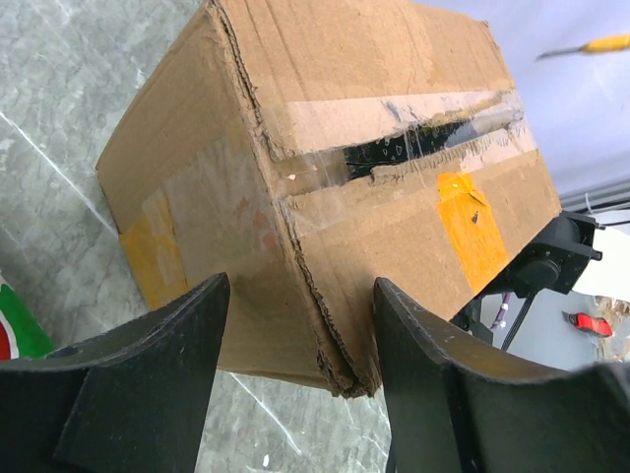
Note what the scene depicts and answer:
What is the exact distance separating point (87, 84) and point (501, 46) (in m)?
0.525

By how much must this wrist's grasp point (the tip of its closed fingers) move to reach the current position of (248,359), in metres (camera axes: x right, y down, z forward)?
(-0.021, 0.032, 0.010)

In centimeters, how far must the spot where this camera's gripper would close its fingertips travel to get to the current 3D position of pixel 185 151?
6.9

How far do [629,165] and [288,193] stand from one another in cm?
75.7

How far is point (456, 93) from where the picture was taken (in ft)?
0.705

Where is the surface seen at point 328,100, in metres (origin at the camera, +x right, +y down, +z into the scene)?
(0.006, -0.052, 0.145)

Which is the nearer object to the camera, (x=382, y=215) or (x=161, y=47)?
(x=382, y=215)

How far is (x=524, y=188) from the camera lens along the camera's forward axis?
253mm

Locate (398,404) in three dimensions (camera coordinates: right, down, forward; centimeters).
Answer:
(2.2, 4.4, 10.2)

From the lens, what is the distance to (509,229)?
0.227 meters

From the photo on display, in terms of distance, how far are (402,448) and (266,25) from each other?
13.9 centimetres

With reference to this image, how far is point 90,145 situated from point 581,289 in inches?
18.67

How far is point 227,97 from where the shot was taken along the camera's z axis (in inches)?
4.85

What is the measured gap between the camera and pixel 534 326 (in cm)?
61.9

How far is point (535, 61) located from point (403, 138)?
19.83 inches

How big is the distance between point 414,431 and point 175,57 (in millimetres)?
140

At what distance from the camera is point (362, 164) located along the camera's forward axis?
0.492 feet

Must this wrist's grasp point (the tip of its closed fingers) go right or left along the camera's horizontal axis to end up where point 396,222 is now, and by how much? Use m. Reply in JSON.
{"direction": "right", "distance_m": 0.040}

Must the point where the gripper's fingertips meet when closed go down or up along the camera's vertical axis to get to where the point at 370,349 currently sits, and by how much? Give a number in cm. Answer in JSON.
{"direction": "down", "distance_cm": 2.0}

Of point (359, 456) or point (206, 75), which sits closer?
point (206, 75)

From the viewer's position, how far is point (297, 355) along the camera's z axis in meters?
0.131

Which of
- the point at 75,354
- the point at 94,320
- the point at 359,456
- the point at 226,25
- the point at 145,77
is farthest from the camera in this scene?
the point at 359,456

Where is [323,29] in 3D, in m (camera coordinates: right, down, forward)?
(0.004, -0.084, 0.153)

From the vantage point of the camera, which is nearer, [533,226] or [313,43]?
[313,43]

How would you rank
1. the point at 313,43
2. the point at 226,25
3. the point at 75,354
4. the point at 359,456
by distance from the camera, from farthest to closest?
1. the point at 359,456
2. the point at 313,43
3. the point at 226,25
4. the point at 75,354

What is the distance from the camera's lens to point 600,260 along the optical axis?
37.7 cm

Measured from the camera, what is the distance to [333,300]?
0.418ft
